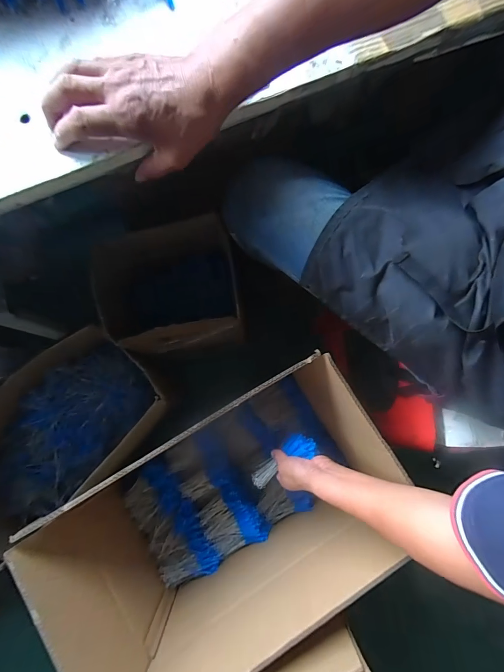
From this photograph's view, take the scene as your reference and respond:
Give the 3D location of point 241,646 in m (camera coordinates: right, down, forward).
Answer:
(-0.016, 0.467, 0.480)

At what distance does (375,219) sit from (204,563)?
81.4 cm

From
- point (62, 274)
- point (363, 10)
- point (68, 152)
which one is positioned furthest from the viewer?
point (62, 274)

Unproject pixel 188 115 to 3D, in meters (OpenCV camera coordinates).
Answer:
(-0.057, -0.199, 0.290)

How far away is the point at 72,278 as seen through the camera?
71.0 centimetres

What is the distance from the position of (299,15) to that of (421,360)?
353 mm

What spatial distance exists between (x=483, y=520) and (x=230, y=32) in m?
0.441

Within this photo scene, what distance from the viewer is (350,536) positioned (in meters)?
0.602

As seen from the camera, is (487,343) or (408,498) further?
(408,498)

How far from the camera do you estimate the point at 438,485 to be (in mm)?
525

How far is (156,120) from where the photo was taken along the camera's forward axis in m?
0.287

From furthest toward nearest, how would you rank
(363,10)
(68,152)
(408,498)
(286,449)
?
(286,449)
(408,498)
(68,152)
(363,10)

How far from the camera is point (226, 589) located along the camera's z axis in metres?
0.654

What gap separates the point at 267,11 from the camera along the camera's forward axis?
10.01 inches

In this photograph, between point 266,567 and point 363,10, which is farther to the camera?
point 266,567

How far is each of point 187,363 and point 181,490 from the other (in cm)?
31.3

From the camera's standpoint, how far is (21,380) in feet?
2.353

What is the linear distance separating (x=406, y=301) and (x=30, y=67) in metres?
0.470

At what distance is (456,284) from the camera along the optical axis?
14.23 inches

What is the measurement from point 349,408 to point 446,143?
0.500 metres

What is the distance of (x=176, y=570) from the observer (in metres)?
0.749

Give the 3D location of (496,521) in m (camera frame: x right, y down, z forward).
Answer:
(0.182, 0.138, 0.238)
